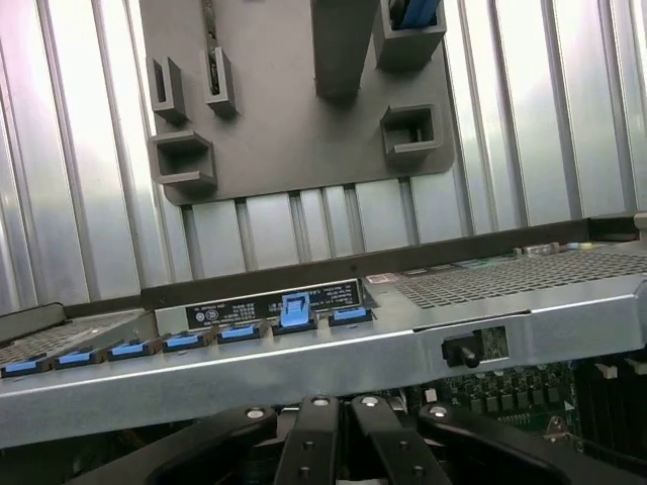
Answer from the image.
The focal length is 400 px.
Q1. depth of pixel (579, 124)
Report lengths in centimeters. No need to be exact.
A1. 28 centimeters.

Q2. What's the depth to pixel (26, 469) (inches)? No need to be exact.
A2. 6 inches.

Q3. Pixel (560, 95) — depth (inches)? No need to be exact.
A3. 11 inches.

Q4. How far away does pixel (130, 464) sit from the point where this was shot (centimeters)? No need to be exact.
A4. 8 centimeters.

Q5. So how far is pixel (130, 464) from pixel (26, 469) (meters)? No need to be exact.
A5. 0.12 meters.

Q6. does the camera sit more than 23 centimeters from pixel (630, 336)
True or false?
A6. False.

